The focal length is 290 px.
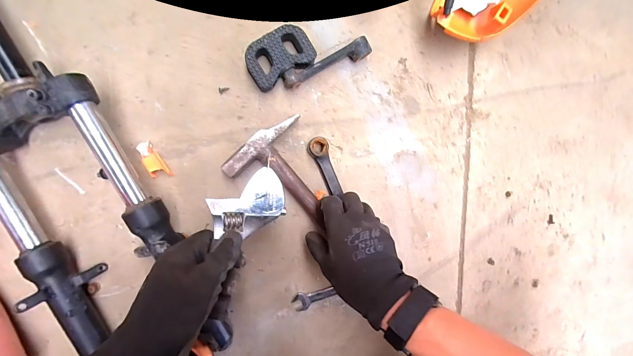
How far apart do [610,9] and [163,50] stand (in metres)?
0.686

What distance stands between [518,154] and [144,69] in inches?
21.85

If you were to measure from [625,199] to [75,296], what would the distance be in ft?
2.716

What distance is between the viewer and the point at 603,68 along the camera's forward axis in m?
0.469

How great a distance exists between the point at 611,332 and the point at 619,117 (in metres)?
0.365

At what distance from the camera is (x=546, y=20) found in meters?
0.451

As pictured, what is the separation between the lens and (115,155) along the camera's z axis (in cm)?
32.8

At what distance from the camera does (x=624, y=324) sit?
498 mm

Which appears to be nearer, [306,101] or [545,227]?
[306,101]

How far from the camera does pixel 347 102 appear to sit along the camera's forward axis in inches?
16.22

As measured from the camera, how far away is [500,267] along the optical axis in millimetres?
456

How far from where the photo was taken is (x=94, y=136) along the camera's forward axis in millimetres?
316

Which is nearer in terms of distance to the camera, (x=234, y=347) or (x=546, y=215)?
(x=234, y=347)

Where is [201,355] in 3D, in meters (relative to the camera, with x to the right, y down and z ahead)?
(-0.150, 0.231, 0.375)

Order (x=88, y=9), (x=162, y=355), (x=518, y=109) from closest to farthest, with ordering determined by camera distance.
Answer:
(x=162, y=355), (x=88, y=9), (x=518, y=109)

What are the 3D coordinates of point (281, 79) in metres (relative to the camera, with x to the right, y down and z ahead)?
(-0.048, -0.134, 0.395)

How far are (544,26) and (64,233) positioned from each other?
2.466 feet

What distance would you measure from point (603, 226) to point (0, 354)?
0.861 metres

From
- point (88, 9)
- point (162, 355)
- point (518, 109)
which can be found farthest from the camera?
point (518, 109)

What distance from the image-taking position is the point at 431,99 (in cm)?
42.9

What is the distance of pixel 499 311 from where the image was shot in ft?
1.518

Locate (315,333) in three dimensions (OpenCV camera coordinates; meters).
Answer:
(-0.001, 0.226, 0.421)

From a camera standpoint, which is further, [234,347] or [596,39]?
[596,39]
